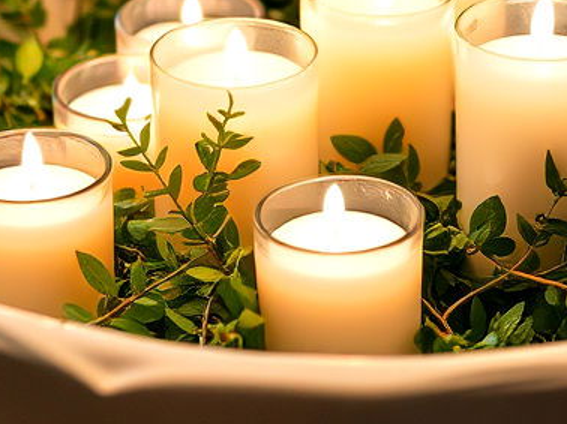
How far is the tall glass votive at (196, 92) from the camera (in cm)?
66.0
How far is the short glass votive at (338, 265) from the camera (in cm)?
57.8
